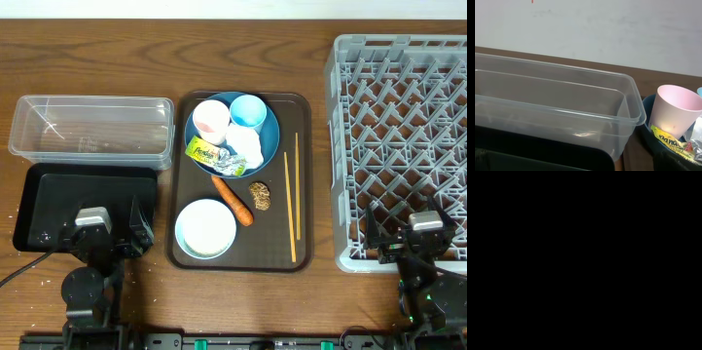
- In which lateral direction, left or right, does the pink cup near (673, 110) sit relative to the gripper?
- Right.
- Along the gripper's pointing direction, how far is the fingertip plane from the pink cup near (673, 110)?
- Approximately 15.7 cm.
